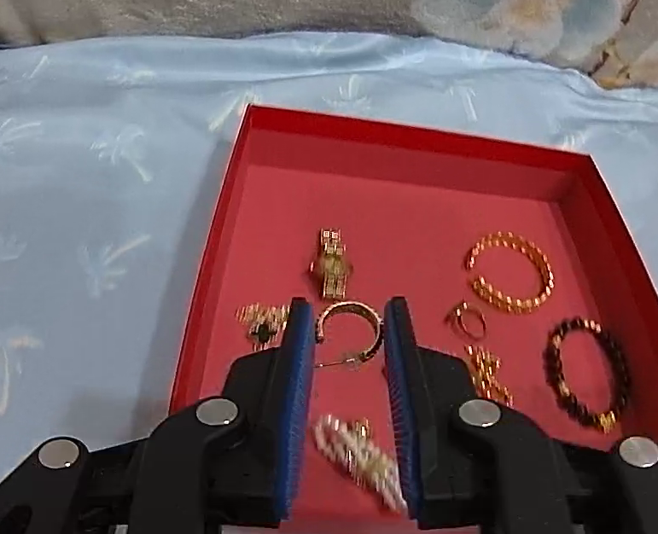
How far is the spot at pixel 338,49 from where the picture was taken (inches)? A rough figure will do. Approximately 16 inches
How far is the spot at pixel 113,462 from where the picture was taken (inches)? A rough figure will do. Approximately 3 inches
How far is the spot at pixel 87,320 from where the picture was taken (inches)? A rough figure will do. Approximately 10 inches
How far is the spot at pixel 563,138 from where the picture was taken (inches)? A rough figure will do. Approximately 15 inches
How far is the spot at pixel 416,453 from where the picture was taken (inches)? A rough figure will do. Approximately 3 inches
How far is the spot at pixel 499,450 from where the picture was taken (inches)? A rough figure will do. Approximately 3 inches
